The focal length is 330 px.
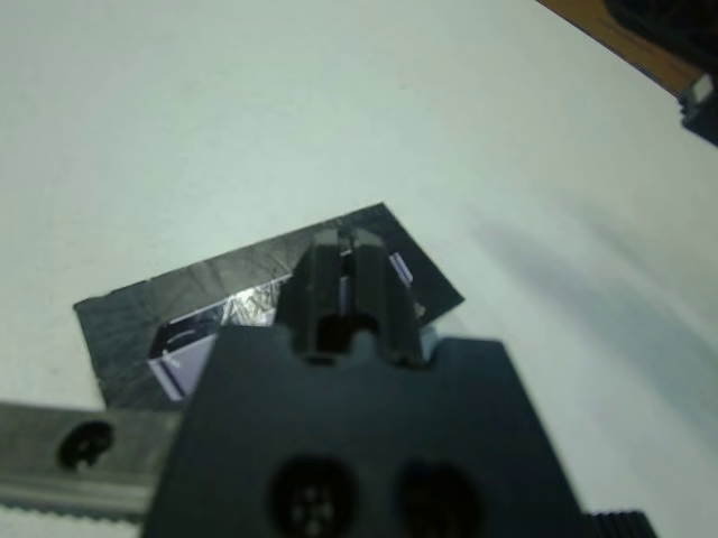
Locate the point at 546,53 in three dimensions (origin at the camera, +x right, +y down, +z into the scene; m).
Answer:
(0.232, -0.243, 0.366)

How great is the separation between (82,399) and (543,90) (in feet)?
1.289

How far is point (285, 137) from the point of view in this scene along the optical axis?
17.6cm

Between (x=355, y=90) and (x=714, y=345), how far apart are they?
26.1cm

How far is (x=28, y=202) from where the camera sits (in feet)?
0.397

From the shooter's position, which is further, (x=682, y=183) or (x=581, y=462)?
(x=682, y=183)

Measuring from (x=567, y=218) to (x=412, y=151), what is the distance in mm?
105

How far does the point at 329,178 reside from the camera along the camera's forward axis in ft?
0.553

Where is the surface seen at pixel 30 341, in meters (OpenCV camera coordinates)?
(-0.093, 0.021, 0.098)

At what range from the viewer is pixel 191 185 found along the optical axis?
0.472ft

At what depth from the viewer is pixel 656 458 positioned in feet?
0.431

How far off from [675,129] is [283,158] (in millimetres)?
457

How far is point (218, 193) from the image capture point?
5.73 inches

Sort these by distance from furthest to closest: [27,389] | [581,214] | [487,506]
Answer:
[581,214] → [27,389] → [487,506]

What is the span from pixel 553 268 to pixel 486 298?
54mm

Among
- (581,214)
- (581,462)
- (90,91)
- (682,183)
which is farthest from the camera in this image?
(682,183)

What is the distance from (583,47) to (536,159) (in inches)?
13.43

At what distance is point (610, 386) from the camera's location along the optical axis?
145mm

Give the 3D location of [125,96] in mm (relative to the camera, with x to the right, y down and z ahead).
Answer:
(-105, -85, 161)

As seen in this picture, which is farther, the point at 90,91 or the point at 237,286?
the point at 90,91

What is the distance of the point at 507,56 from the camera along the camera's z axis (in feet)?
1.062

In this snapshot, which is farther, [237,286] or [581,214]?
[581,214]

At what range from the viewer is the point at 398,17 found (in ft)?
0.992
